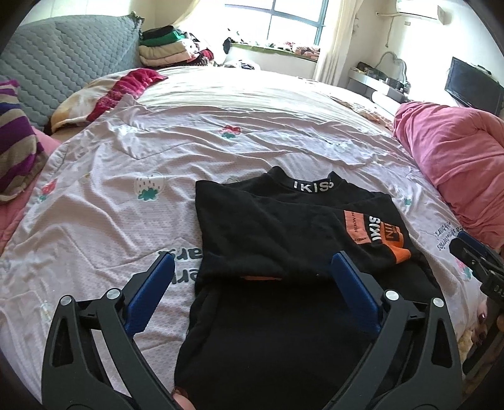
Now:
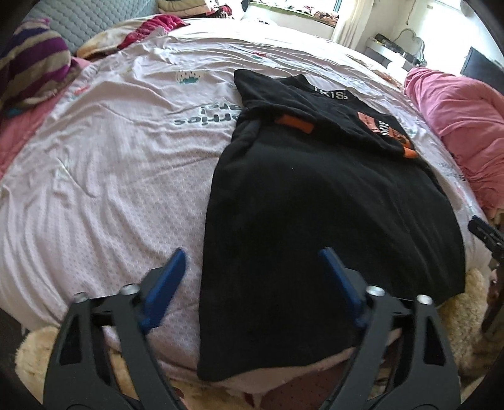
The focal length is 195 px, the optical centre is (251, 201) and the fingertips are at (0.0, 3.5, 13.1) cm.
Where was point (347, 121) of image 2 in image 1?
[328, 244]
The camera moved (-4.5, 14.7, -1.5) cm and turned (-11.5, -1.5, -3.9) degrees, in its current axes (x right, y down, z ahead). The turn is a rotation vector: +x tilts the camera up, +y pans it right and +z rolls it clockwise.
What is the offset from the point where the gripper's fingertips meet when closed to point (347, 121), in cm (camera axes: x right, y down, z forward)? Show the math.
Match in image 1: (328, 244)
Lens distortion: too large to triangulate
Estimated depth ≈ 27.0 cm
Right of the camera ≈ 15.6 cm
Down from the camera ≈ -12.9 cm
Offset = (right, down, depth) - fingertips = (15.6, -12.9, 27.0) - (0.0, 3.5, 13.1) = (15.6, -16.4, 13.9) cm
Would the fingertips close on that exact spot? no
